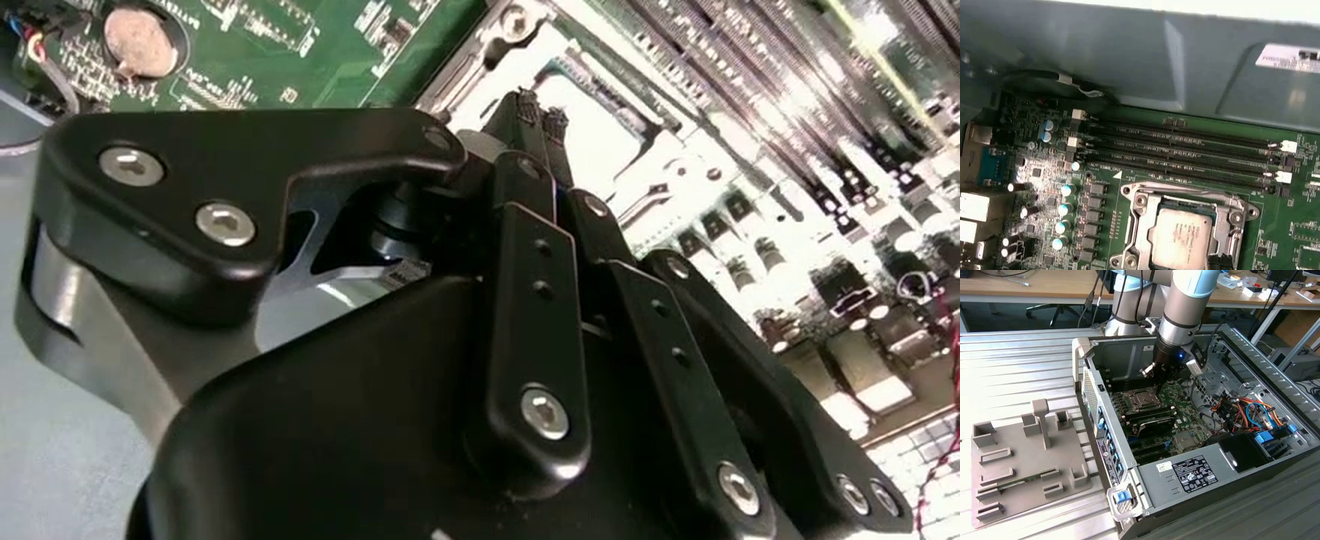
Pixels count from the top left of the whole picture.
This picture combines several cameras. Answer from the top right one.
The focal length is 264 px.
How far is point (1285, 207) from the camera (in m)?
0.19
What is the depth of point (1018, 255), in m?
0.20
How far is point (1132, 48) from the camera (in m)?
0.10
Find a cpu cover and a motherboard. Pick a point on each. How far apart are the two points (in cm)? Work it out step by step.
Cpu cover: pixel (1183, 200), depth ≈ 19.0 cm
Motherboard: pixel (1303, 238), depth ≈ 18.6 cm
Offset in the image plane ≈ 8.9 cm
Depth offset = 19.0 - 18.6 = 0.4 cm
Total distance = √(offset in the image plane² + depth offset²) = √(8.9² + 0.4²) = 8.9 cm
